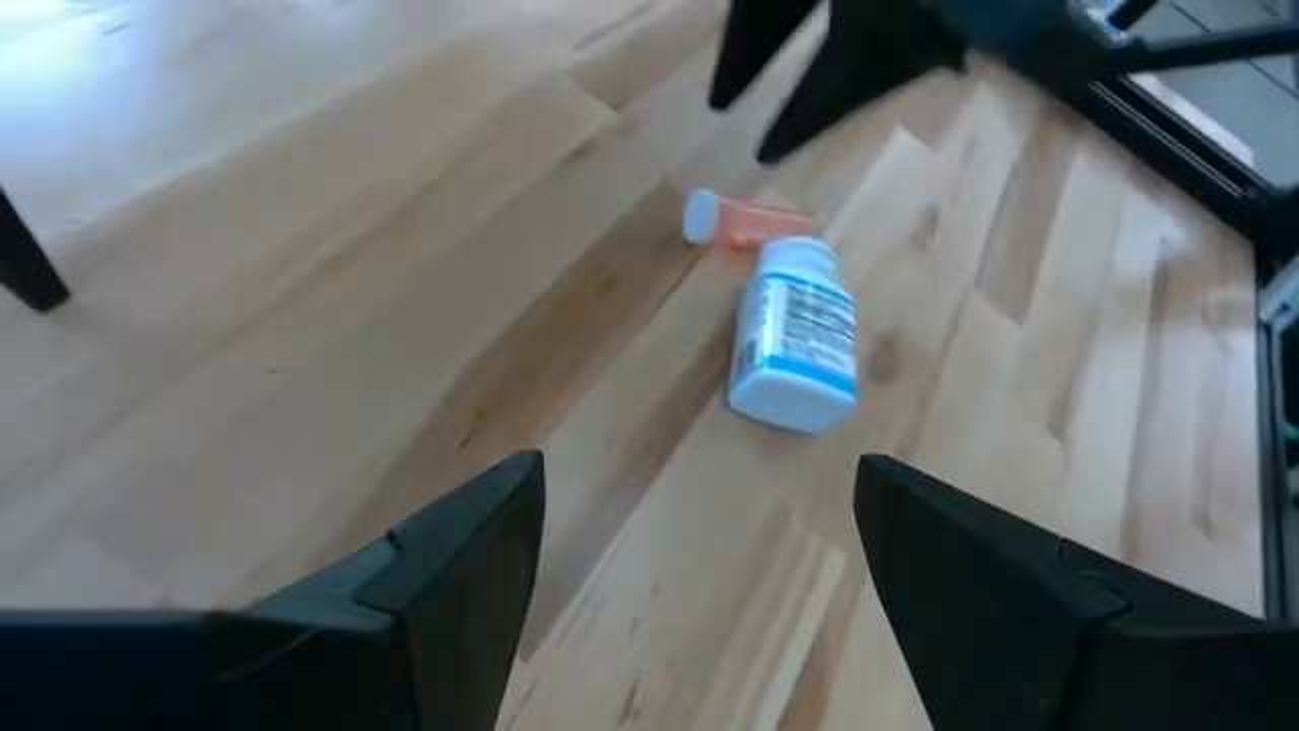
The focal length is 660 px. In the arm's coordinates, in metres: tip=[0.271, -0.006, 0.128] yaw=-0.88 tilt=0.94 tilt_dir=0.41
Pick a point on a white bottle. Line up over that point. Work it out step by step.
White bottle: at (796, 338)
Where the gripper would land: (541, 626)
Gap right in the image ≈ 0.091 m
Gap up in the image ≈ 0.113 m
Image right, in the arm's axes = (cos(yaw), sin(yaw)) = (cos(-0.88), sin(-0.88)) = (0.637, -0.771)
Image up, in the arm's axes = (-sin(yaw), cos(yaw)) = (0.771, 0.637)
Move = gap right × image right + gap up × image up = 0.091 × (0.637, -0.771) + 0.113 × (0.771, 0.637) = (0.145, 0.002) m
Goal = tip + move = (0.271, -0.006) + (0.145, 0.002) = (0.416, -0.004) m
Distance to move = √(0.145² + 0.002²) = 0.145 m
Already lined up (within 0.02 m)? 0.145 ≥ 0.02, so no
